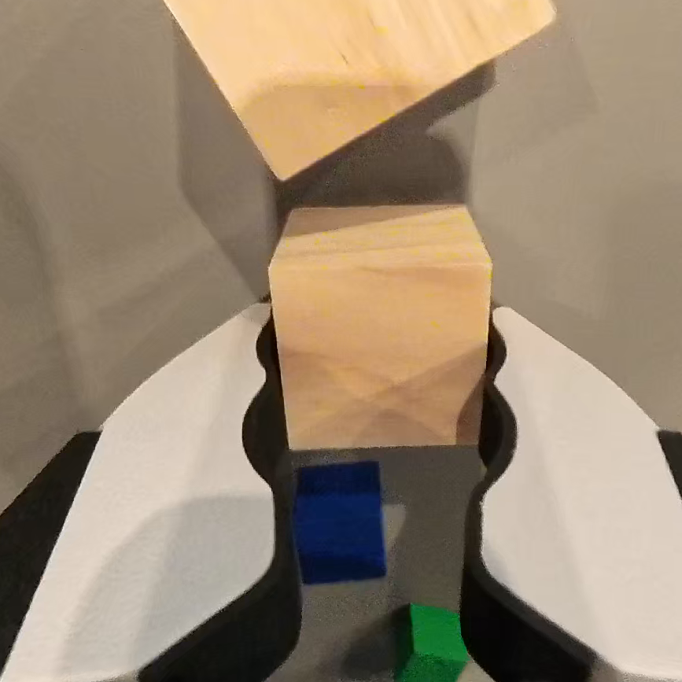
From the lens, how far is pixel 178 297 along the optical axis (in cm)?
17.3

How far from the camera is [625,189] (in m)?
0.156

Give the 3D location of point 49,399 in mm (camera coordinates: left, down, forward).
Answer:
(82, 18, 189)

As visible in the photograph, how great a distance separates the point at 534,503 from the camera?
0.257 feet

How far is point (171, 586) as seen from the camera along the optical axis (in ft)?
0.235

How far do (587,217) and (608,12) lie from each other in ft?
0.152

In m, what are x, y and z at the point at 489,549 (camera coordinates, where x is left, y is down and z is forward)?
(-0.018, 0.025, 0.073)

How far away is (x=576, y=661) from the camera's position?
0.202ft

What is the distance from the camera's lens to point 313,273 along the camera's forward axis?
0.111 meters

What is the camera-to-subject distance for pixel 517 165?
15.4 centimetres

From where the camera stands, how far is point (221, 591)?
7.1 cm

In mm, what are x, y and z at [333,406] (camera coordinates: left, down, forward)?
(1, 13, 123)

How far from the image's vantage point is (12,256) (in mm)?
169
